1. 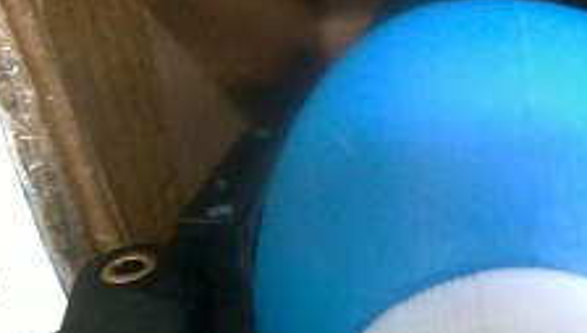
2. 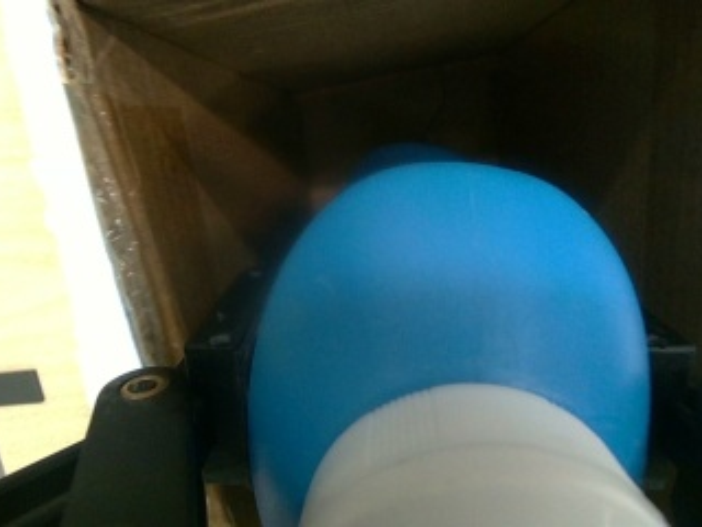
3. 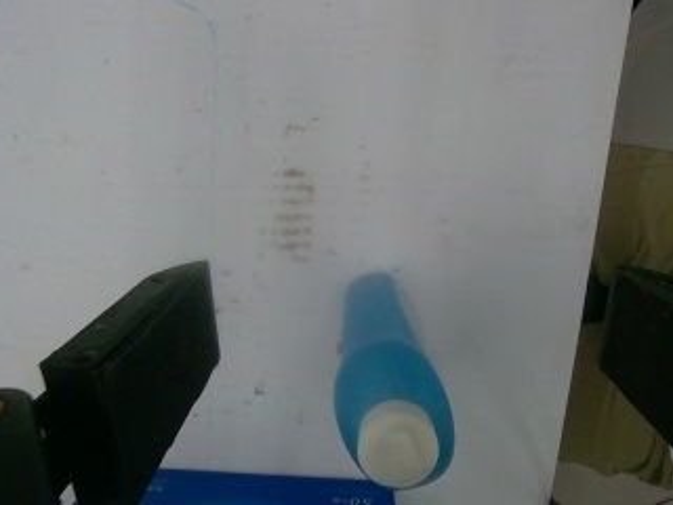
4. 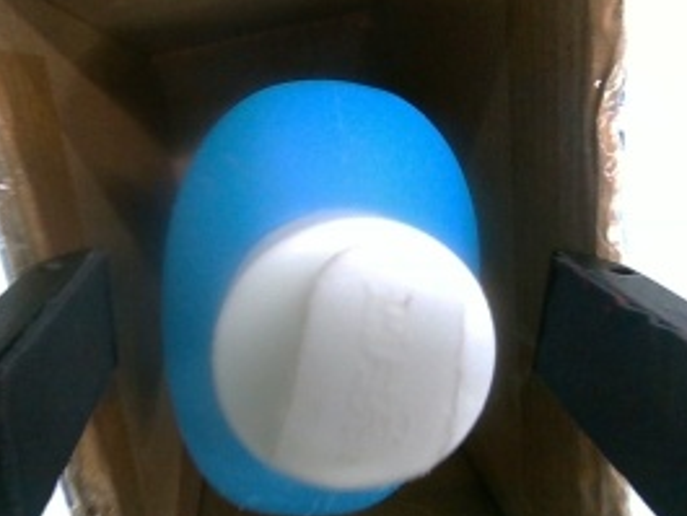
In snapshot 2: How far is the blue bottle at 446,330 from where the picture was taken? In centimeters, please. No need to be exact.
Maybe 7 cm.

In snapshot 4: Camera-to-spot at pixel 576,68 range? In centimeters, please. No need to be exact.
I'd say 10 cm.

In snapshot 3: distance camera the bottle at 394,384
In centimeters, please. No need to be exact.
Depth: 19 cm.

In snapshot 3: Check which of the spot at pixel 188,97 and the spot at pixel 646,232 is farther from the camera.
The spot at pixel 646,232, by depth.

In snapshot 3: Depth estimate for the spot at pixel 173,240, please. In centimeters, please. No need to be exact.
About 36 cm from the camera.

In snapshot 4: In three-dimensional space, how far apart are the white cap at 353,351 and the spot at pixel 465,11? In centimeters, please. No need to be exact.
I get 11 cm.

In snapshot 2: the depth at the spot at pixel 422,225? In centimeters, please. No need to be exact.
The camera is 7 cm from the spot at pixel 422,225.

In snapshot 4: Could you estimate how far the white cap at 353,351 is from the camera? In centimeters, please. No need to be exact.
Looks like 7 cm.

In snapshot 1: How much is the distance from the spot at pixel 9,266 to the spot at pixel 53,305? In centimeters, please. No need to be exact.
Close to 3 cm.

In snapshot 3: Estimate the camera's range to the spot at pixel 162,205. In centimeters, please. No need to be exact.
Close to 36 cm.

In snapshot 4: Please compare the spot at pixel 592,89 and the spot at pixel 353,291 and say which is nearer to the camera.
The spot at pixel 353,291, by the look of it.

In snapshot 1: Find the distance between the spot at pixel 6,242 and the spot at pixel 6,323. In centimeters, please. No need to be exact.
Just about 5 cm.

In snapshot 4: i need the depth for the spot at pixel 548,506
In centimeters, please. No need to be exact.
Somewhere near 14 cm.

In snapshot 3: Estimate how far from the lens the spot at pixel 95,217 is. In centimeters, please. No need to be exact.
The depth is 36 cm.

